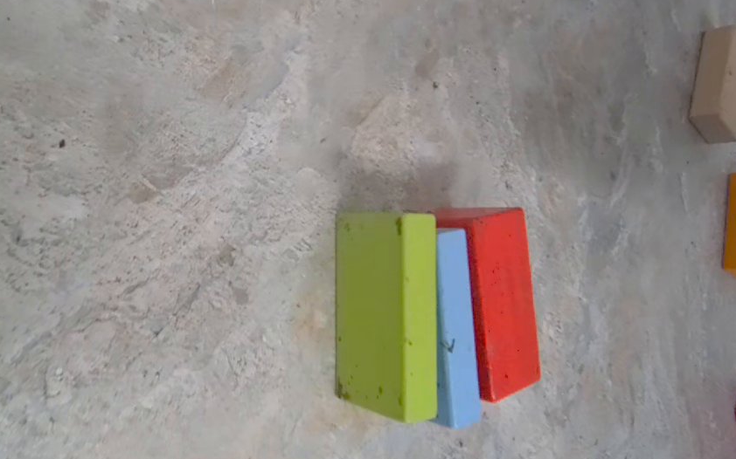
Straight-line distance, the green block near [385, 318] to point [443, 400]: 3.3 cm.
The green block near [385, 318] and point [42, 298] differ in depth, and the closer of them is point [42, 298].
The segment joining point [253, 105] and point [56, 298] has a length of 8.5 cm.
